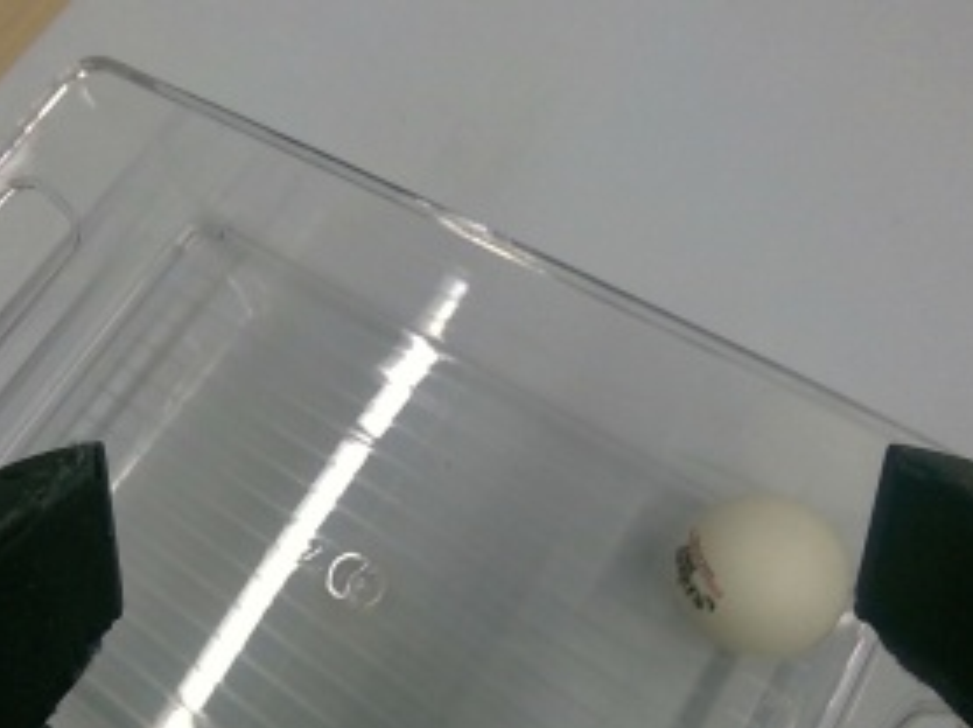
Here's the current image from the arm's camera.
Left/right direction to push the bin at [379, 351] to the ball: right.
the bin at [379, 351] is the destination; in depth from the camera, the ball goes farther
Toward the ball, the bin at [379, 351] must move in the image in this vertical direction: down.
